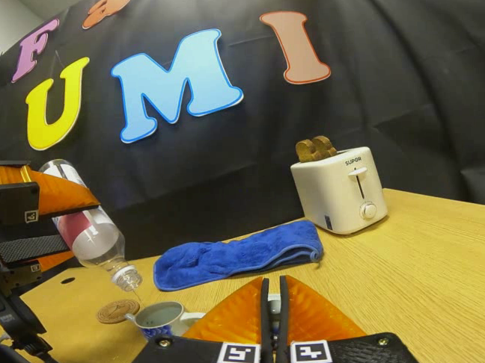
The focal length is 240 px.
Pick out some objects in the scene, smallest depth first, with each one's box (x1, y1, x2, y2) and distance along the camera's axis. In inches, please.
- white mug: [125, 301, 205, 340]; 7.5 in
- round wooden coaster: [97, 300, 140, 324]; 11.1 in
- white toaster: [290, 147, 388, 235]; 16.5 in
- blue towel: [153, 220, 323, 291]; 17.2 in
- blue letter M: [111, 28, 243, 143]; 25.4 in
- brown letter I: [260, 11, 331, 84]; 27.4 in

